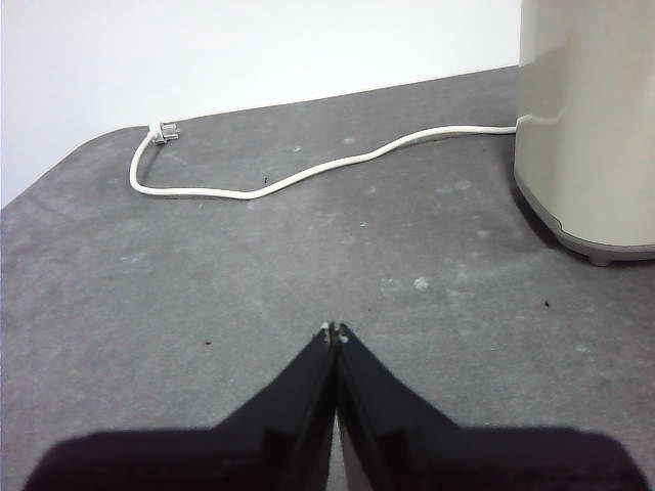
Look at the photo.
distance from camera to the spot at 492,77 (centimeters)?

66.9

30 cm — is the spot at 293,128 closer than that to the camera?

Nope

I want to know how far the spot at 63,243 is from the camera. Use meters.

0.466

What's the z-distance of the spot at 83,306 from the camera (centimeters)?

37.0

